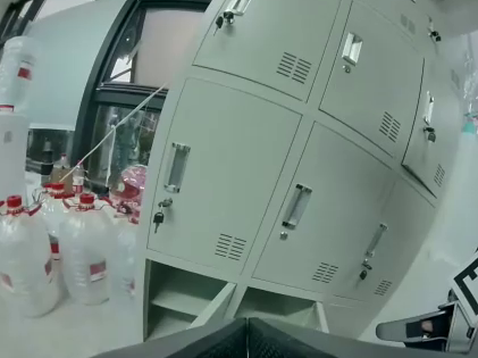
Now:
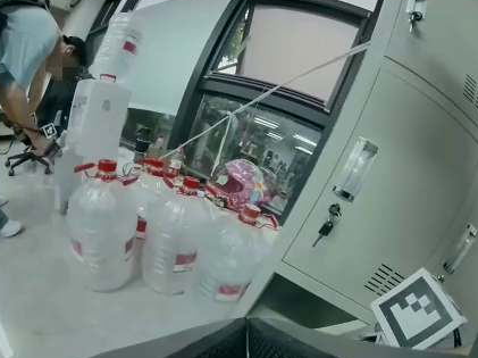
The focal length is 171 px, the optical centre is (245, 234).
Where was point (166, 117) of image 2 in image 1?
[67, 133]
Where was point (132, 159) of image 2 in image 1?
[40, 183]
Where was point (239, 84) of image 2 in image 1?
[127, 92]
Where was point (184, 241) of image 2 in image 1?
[91, 252]
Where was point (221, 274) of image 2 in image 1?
[128, 273]
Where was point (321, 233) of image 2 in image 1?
[156, 222]
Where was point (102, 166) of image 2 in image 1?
[10, 203]
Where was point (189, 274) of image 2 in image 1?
[106, 280]
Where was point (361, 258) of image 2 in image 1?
[202, 233]
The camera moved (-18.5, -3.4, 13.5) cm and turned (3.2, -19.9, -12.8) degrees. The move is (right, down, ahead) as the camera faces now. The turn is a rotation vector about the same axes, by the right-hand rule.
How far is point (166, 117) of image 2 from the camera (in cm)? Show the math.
Same point in image 1: (67, 133)
Lens distortion: too large to triangulate
Depth ≈ 120.0 cm
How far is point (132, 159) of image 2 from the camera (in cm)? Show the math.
Same point in image 1: (40, 183)
Lens distortion: too large to triangulate
Depth ≈ 110.0 cm
